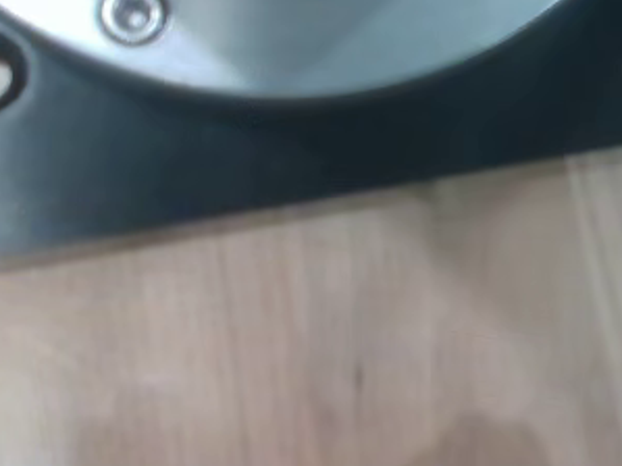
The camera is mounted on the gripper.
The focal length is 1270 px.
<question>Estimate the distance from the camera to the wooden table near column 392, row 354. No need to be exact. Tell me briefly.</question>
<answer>Around 181 mm.</answer>
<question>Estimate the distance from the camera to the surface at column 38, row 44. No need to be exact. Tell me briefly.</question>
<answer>167 mm or so.</answer>
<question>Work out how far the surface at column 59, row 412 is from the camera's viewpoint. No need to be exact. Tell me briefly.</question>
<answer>It's roughly 180 mm from the lens.</answer>
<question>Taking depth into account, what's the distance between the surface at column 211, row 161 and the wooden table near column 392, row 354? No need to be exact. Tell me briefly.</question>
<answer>They're about 39 mm apart.</answer>
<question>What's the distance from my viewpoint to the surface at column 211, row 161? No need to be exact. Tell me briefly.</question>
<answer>It's about 166 mm away.</answer>
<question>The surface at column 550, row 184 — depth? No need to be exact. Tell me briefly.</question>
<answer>Depth: 182 mm.</answer>
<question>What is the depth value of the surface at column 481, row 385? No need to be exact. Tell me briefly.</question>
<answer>Maybe 180 mm.</answer>
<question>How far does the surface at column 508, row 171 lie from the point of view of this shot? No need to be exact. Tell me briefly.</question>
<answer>Close to 182 mm.</answer>
